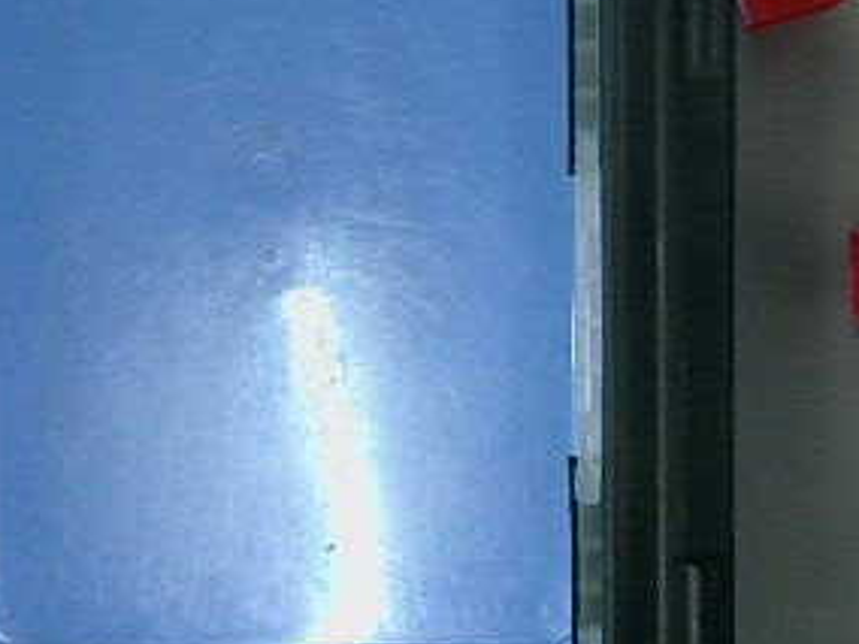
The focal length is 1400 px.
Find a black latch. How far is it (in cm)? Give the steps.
Position in the image: (666, 31)
Opposite edges: (603, 317), (730, 317)
Span in pixels = 730 - 603 = 127 px
True span ≈ 3.1 cm
Distance from the camera = focal length × true span / span in pixels = 1400 × 3.1 / 127 = 34.2 cm
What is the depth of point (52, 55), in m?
0.49
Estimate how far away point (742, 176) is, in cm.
49.0
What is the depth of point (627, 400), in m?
0.33
